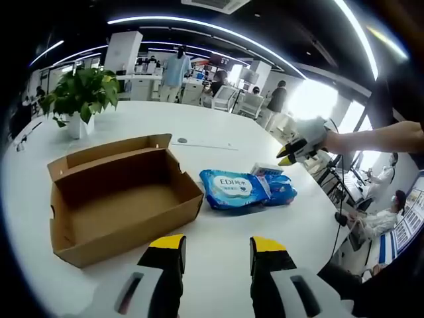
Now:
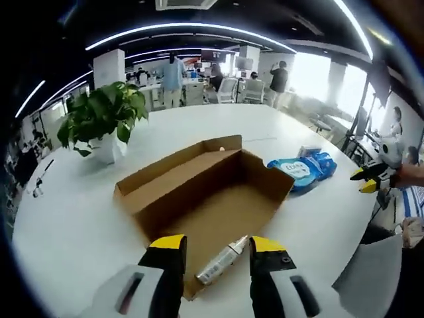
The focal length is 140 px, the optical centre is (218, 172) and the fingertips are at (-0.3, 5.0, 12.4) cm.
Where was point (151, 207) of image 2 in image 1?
[71, 179]
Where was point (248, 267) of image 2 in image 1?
[137, 258]
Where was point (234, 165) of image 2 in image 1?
[158, 164]
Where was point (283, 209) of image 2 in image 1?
[196, 224]
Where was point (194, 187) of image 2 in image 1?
[112, 174]
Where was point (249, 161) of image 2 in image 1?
[170, 163]
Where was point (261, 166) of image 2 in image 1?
[177, 170]
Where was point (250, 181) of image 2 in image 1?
[172, 184]
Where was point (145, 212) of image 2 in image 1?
[66, 184]
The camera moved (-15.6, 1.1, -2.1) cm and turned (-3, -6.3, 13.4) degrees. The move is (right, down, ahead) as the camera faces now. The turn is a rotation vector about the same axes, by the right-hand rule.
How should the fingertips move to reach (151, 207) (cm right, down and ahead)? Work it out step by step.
Match in image 1: (71, 179)
Lens distortion: too large to triangulate
Depth ≈ 21.3 cm
Right of the camera ≈ -11.4 cm
Down from the camera ≈ 5.8 cm
Offset = (right, down, depth) - fingertips = (-11.4, 5.8, 21.3) - (-0.3, 5.0, 12.4) = (-11.1, 0.8, 8.9) cm
Between the fingers? no
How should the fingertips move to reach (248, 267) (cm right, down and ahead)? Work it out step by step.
Match in image 1: (137, 258)
Lens distortion: too large to triangulate
Depth ≈ 21.5 cm
Right of the camera ≈ 5.6 cm
Down from the camera ≈ 17.7 cm
Offset = (right, down, depth) - fingertips = (5.6, 17.7, 21.5) - (-0.3, 5.0, 12.4) = (5.9, 12.7, 9.1) cm
Between the fingers? no
